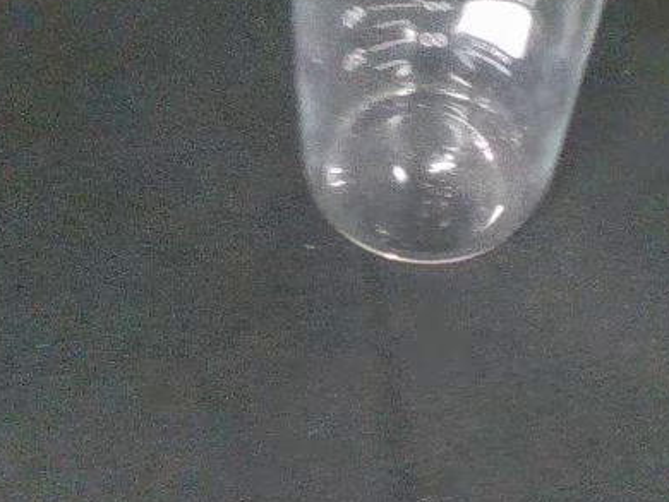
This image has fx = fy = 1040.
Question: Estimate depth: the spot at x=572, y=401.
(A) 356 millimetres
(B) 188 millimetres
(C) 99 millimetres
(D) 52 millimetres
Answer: B

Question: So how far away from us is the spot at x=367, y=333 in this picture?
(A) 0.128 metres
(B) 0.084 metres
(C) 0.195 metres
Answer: C

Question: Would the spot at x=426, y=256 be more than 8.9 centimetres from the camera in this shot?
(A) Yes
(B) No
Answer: A

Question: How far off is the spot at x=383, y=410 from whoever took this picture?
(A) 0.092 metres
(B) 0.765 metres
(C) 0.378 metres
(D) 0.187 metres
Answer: D

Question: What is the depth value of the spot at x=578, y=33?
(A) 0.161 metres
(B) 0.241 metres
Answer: A

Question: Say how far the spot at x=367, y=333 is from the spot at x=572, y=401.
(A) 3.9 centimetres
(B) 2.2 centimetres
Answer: A

